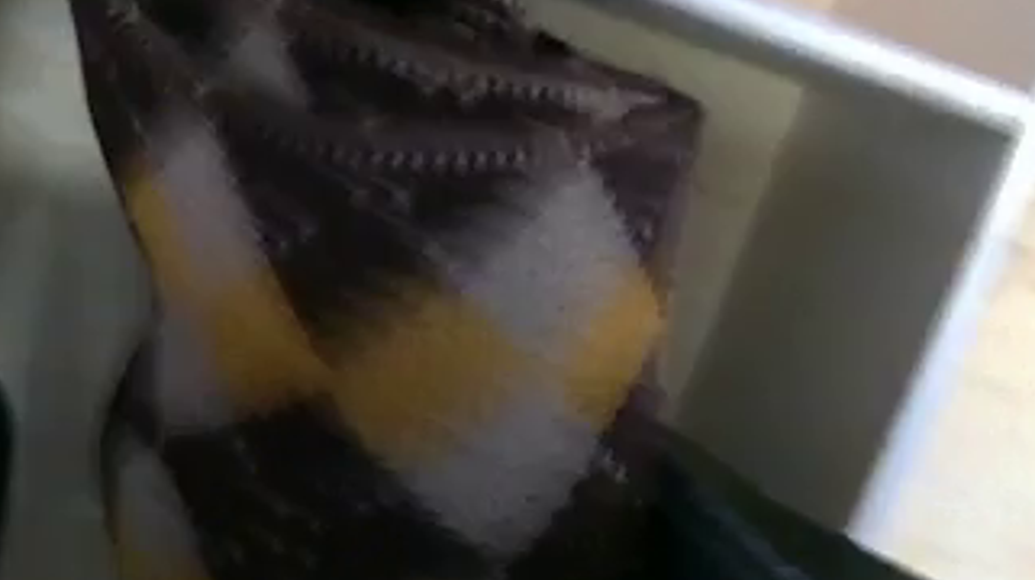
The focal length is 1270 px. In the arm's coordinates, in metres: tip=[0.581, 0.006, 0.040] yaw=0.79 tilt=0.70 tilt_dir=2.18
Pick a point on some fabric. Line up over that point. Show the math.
Fabric: at (404, 211)
Spot straight below the gripper: (303, 425)
Gap right in the image ≈ 0.004 m
Gap up in the image ≈ 0.031 m
Image right, in the arm's axes = (cos(yaw), sin(yaw)) = (cos(0.79), sin(0.79)) = (0.704, 0.710)
Image up, in the arm's axes = (-sin(yaw), cos(yaw)) = (-0.710, 0.704)
Move = gap right × image right + gap up × image up = 0.004 × (0.704, 0.710) + 0.031 × (-0.710, 0.704) = (-0.019, 0.025) m
Target = tip + move = (0.581, 0.006) + (-0.019, 0.025) = (0.562, 0.031) m
Length of the move = √((-0.019)² + 0.025²) = 0.031 m
Lined up already (within 0.02 m)? 0.031 ≥ 0.02, so no
